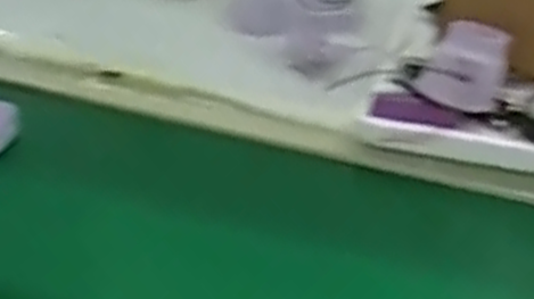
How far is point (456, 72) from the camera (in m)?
0.621
